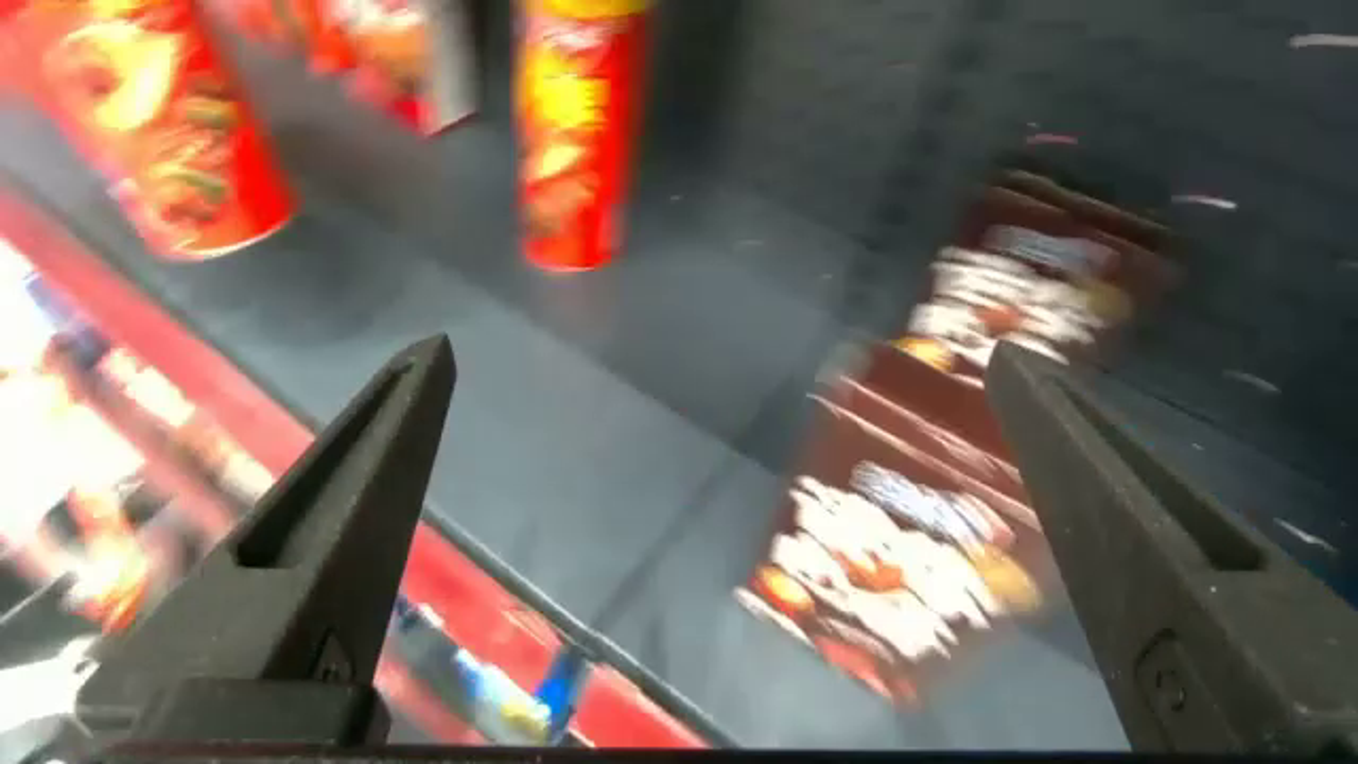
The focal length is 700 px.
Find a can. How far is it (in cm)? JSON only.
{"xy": [582, 45], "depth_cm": 36.8}
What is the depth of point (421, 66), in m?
0.522
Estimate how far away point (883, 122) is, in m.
0.403
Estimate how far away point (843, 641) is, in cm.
30.4
